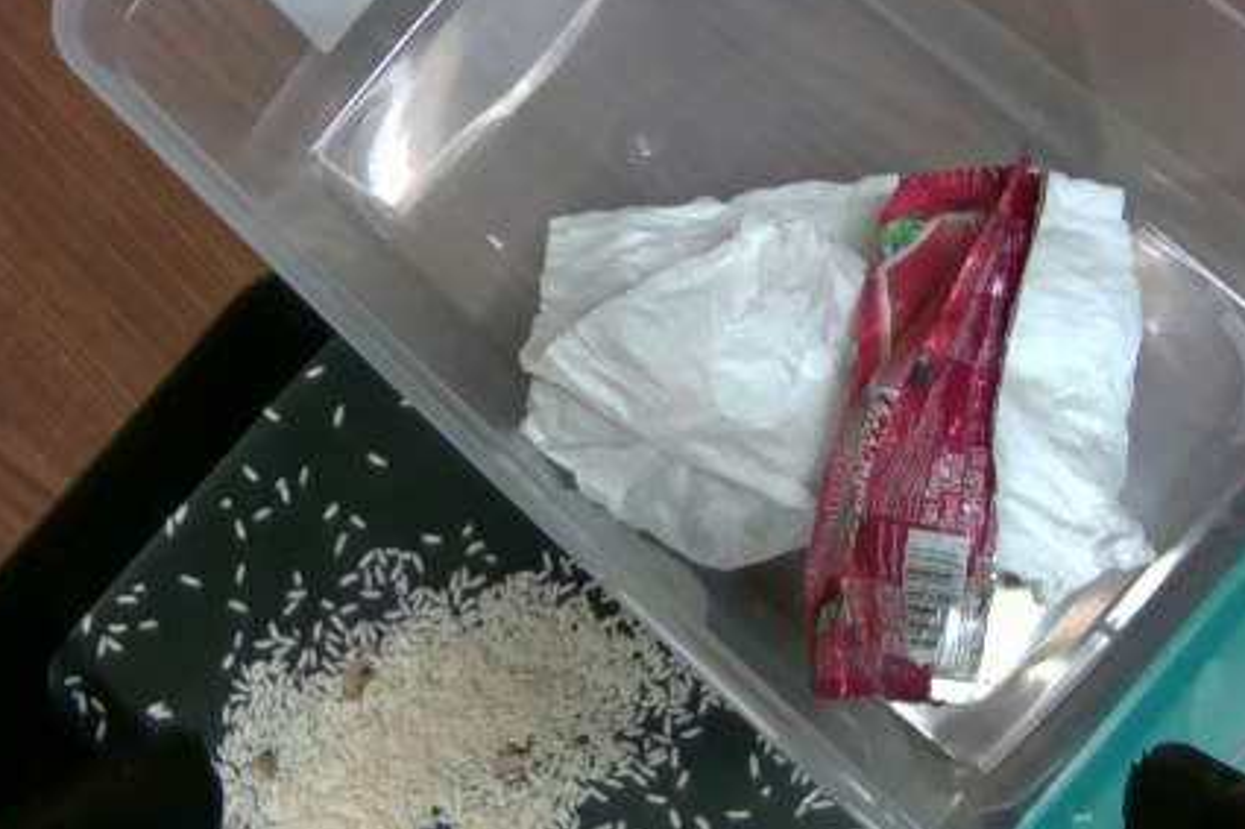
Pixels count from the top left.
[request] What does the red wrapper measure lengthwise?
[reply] about 12.6 centimetres
